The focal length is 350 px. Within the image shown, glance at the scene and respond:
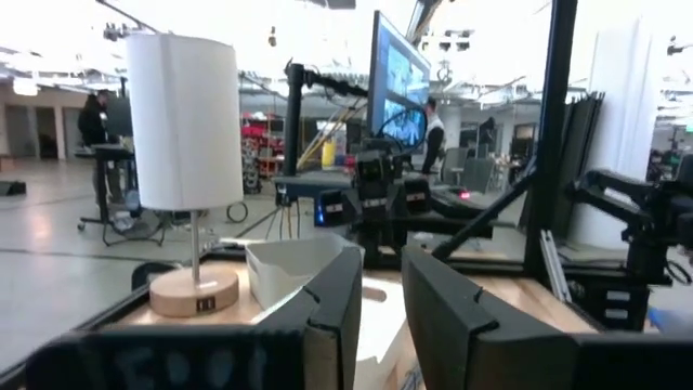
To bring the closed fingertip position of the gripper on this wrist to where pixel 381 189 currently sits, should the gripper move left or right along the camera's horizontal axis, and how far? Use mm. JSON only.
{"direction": "right", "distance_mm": 42}

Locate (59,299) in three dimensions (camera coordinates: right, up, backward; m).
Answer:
(-1.805, -0.629, -2.153)

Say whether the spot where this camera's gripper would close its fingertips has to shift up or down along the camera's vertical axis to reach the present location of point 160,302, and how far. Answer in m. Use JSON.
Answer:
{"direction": "down", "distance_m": 0.132}

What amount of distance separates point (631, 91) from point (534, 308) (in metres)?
3.590

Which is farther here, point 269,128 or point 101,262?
point 269,128

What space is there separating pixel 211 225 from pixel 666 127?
4.969 meters

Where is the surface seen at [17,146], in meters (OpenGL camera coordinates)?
(-4.775, 0.740, -4.996)

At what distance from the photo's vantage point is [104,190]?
3.316 metres

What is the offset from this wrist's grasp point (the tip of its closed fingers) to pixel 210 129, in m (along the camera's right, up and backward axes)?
(-0.210, 0.118, -0.394)

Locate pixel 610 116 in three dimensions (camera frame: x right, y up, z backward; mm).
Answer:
(2443, 767, -3255)

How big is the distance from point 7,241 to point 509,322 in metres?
4.292

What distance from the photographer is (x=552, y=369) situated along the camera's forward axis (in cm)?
3.8

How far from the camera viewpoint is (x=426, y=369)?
84 millimetres

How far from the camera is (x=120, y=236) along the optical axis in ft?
10.690

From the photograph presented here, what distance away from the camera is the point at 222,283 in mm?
547

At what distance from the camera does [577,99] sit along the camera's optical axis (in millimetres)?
3319

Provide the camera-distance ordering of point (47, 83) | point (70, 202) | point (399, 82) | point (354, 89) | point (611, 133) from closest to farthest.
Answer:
1. point (399, 82)
2. point (354, 89)
3. point (611, 133)
4. point (70, 202)
5. point (47, 83)

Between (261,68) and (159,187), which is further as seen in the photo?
(261,68)

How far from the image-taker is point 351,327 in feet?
0.250

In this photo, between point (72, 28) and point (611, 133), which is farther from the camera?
point (72, 28)

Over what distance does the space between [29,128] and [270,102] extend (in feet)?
11.813

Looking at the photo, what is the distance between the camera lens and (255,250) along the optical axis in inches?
23.28

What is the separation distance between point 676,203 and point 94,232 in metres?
4.080

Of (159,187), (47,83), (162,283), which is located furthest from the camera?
(47,83)

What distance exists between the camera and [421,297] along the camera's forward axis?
84mm

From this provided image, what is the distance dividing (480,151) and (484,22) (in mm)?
1587

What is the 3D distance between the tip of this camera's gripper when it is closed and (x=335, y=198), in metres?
0.491
